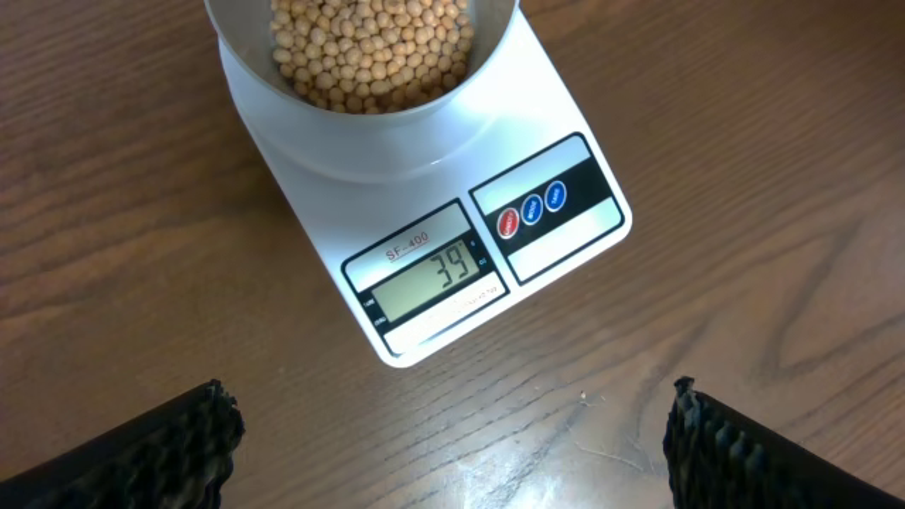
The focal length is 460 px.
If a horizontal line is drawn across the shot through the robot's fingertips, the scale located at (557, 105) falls above it.
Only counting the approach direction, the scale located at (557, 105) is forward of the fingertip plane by 18 centimeters.
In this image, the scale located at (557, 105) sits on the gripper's right.
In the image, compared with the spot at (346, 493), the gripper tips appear higher.
